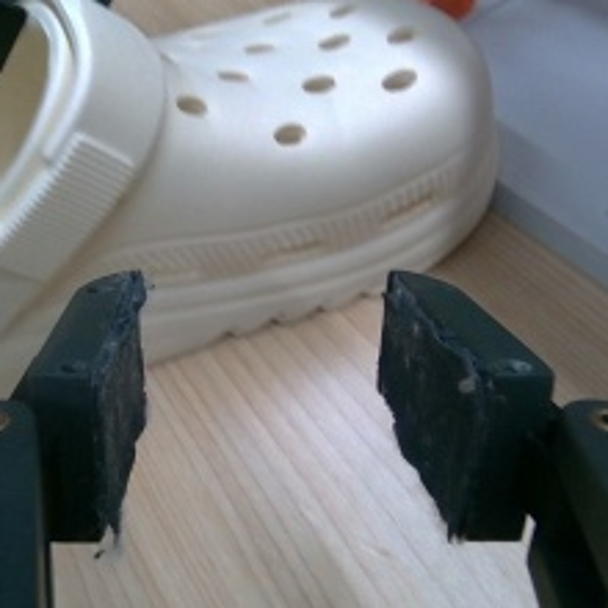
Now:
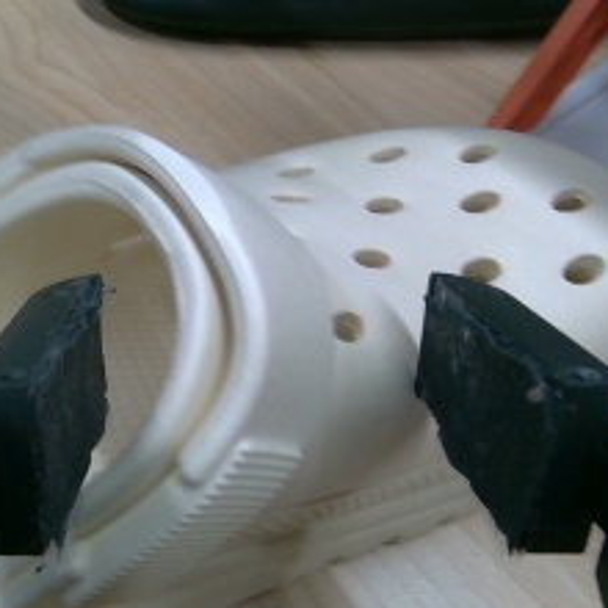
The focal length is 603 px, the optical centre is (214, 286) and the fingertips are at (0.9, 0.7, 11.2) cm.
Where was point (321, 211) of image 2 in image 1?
[211, 54]
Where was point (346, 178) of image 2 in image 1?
[237, 35]
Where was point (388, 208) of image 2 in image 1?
[260, 49]
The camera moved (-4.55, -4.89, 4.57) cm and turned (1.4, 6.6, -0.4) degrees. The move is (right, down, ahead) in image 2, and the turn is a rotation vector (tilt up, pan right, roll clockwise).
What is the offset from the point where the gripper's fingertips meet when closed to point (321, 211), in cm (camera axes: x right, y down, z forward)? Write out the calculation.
Match in image 1: (211, 54)
Lens distortion: small
Corrected for the turn = (211, 54) rotated by (-1.4, -6.6, 0.4) degrees = (143, 69)
Shift in x = 143 - 321 = -178 px
Pixels from centre = 143 - 214 = -71 px
Depth = (focal length × move right - pixels from centre × move ahead) / shift = (603 × (-4.55) - (-71) × 4.57) / (-178) = (-2743.65 - (-324.47)) / (-178) = -2419.18 / (-178) = 13.6 cm
Right of the camera = (x - centre x) × depth / focal length = (321 - 214) × 13.6 / 603 = 2.4 cm
Down from the camera = (y - centre y) × depth / focal length = (211 - 286) × 13.6 / 603 = -1.7 cm
Offset = (right, down, depth) - fingertips = (2.4, -1.7, 13.6) - (0.9, 0.7, 11.2) = (1.5, -2.4, 2.4) cm
Is that point where the fingertips would close? no
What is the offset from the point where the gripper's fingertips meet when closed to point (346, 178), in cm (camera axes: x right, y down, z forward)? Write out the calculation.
Match in image 1: (237, 35)
Lens distortion: small
Corrected for the turn = (237, 35) rotated by (-1.4, -6.6, 0.4) degrees = (169, 52)
Shift in x = 169 - 346 = -177 px
Pixels from centre = 169 - 214 = -45 px
Depth = (focal length × move right - pixels from centre × move ahead) / shift = (603 × (-4.55) - (-45) × 4.57) / (-177) = (-2743.65 - (-205.65)) / (-177) = -2538 / (-177) = 14.3 cm
Right of the camera = (x - centre x) × depth / focal length = (346 - 214) × 14.3 / 603 = 3.1 cm
Down from the camera = (y - centre y) × depth / focal length = (178 - 286) × 14.3 / 603 = -2.6 cm
Offset = (right, down, depth) - fingertips = (3.1, -2.6, 14.3) - (0.9, 0.7, 11.2) = (2.2, -3.3, 3.1) cm
Is that point where the fingertips would close? no
